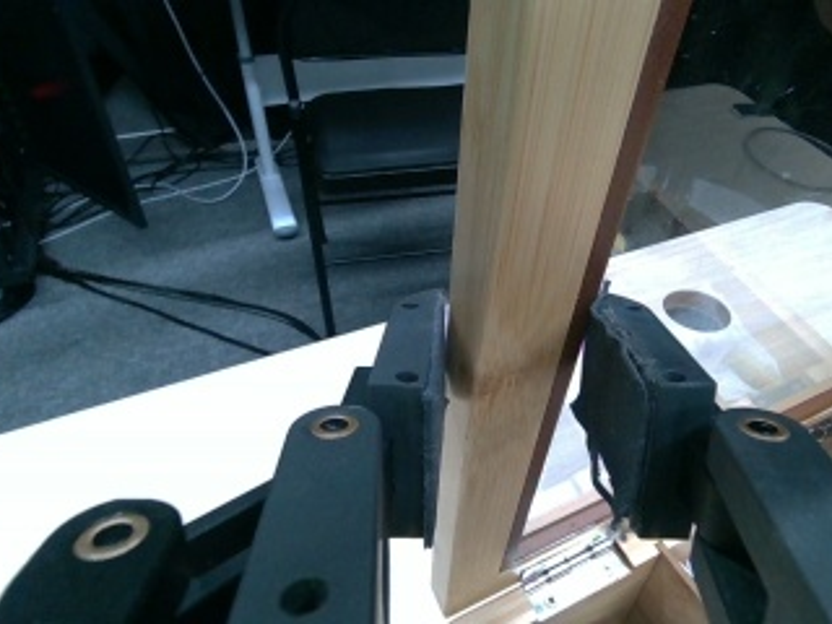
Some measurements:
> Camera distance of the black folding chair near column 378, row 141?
113.3 cm
